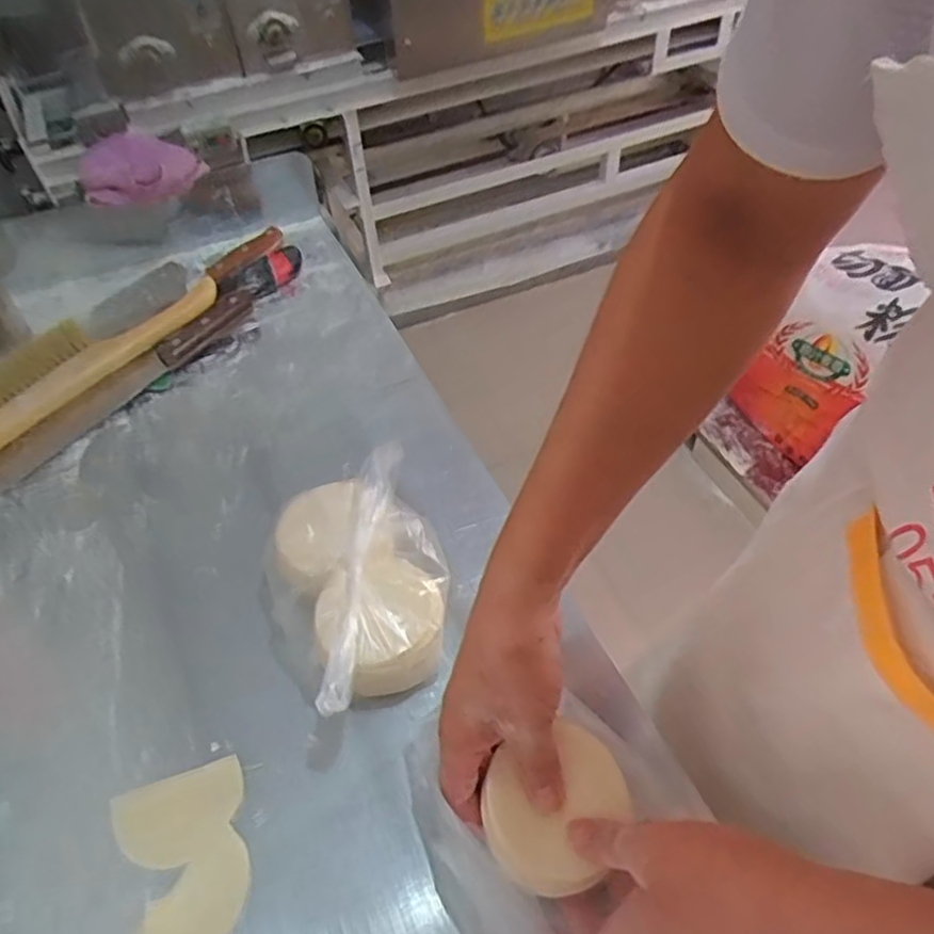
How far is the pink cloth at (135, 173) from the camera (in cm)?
79.8
